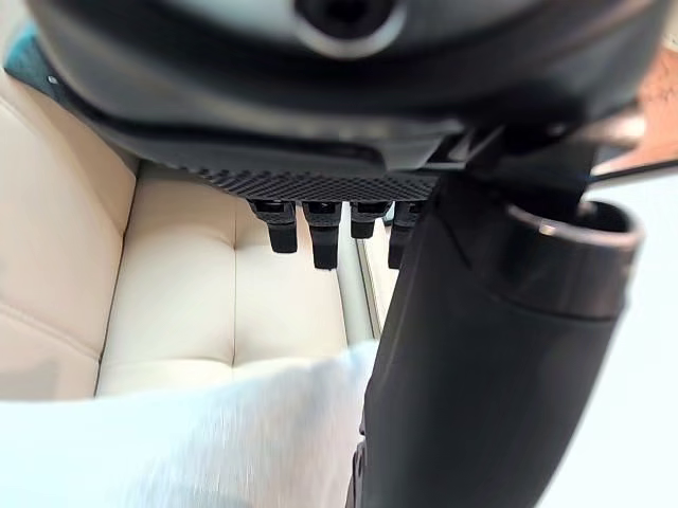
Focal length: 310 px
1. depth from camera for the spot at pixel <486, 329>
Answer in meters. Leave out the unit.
0.05
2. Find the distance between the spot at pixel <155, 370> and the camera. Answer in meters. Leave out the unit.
0.47
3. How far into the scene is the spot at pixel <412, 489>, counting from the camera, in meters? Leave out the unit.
0.07
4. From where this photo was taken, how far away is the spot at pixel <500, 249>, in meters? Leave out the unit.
0.05
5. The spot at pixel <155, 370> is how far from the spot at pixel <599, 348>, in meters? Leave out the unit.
0.55
